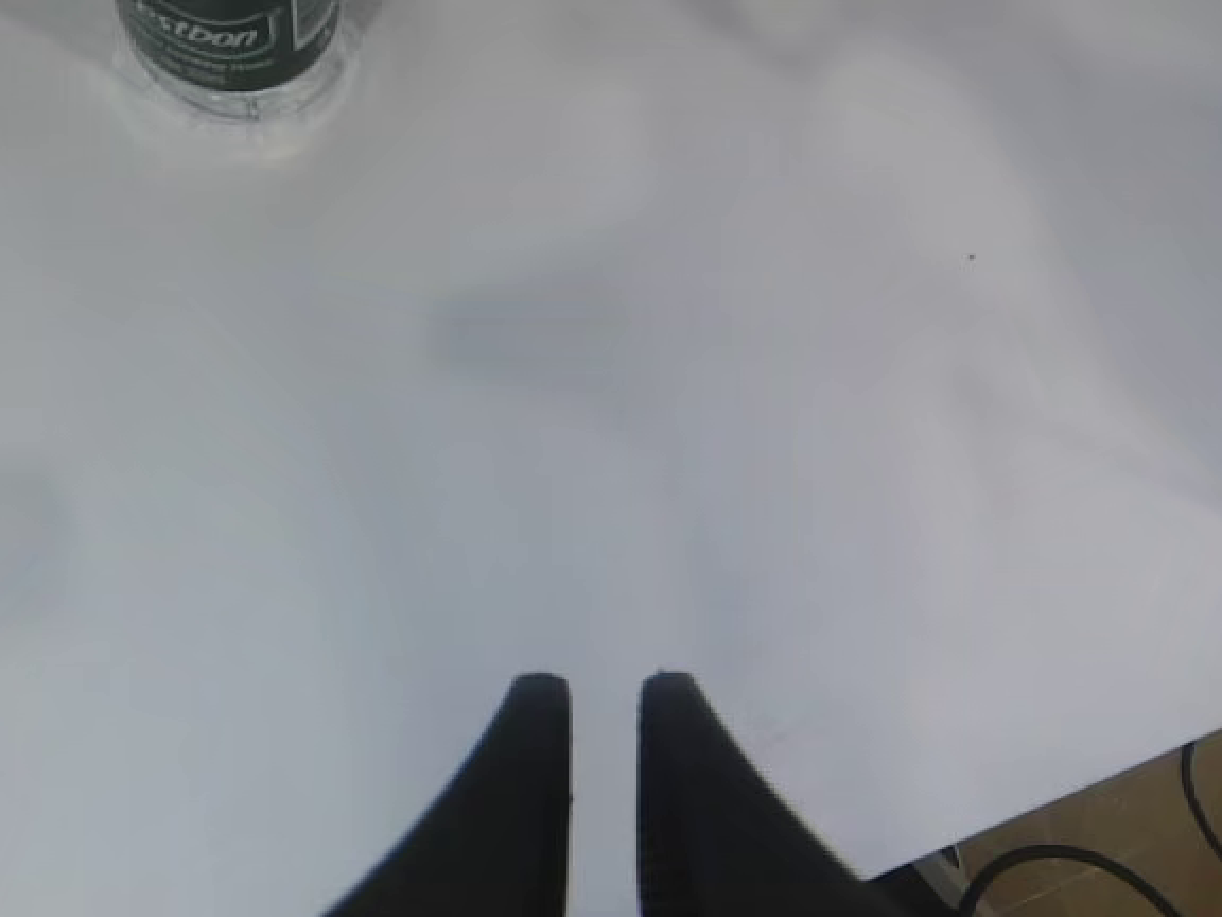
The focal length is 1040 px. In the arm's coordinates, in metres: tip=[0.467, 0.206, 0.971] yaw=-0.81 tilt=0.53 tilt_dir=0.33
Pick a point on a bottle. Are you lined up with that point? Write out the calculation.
Bottle: at (238, 58)
Going straight down, the gripper lands at: (439, 651)
Gap right in the picture ≈ -0.058 m
Gap up in the picture ≈ 0.155 m
Picture right, in the arm's axes = (cos(yaw), sin(yaw)) = (cos(-0.81), sin(-0.81)) = (0.689, -0.724)
Picture up, in the arm's axes = (-sin(yaw), cos(yaw)) = (0.724, 0.689)
Move = gap right × picture right + gap up × picture up = -0.058 × (0.689, -0.724) + 0.155 × (0.724, 0.689) = (0.072, 0.149) m
Goal = tip + move = (0.467, 0.206) + (0.072, 0.149) = (0.539, 0.355) m
Distance to move = √(0.072² + 0.149²) = 0.165 m
Lined up (within 0.02 m)? 0.165 ≥ 0.02, so no
